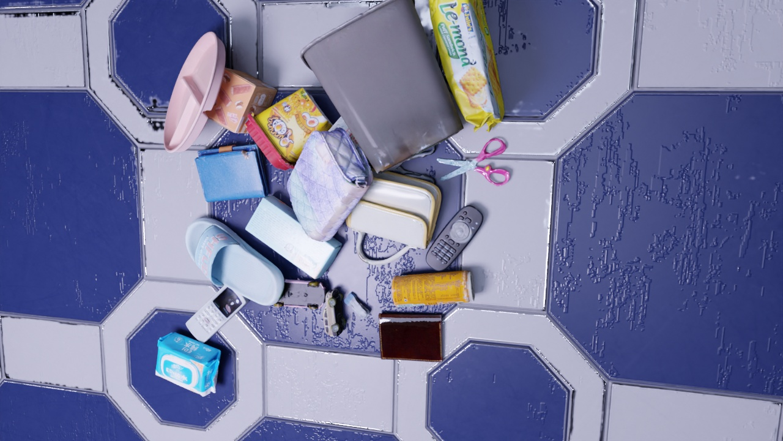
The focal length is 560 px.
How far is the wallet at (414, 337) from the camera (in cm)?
106.7
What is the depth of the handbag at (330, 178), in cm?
98.2
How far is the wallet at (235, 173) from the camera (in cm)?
109.2
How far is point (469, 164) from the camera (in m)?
0.987
